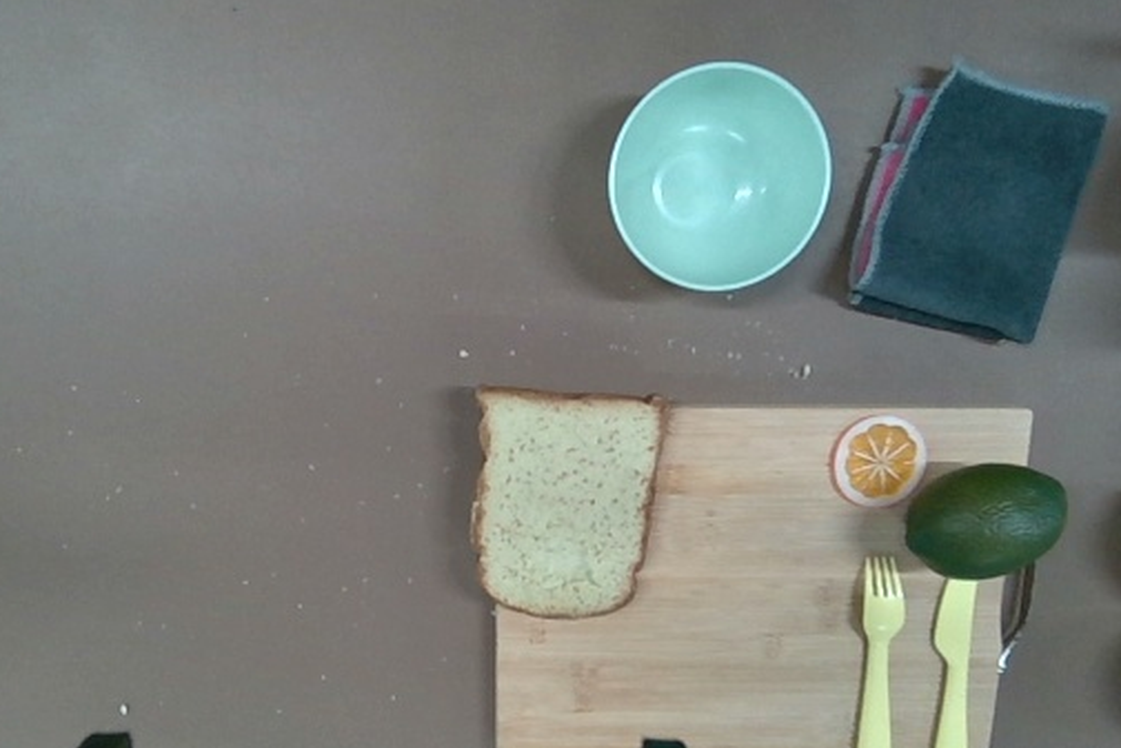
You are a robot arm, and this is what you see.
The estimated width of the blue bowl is 119 millimeters.
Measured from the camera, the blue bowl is 499 millimeters away.
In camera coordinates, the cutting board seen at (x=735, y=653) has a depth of 560 millimeters.
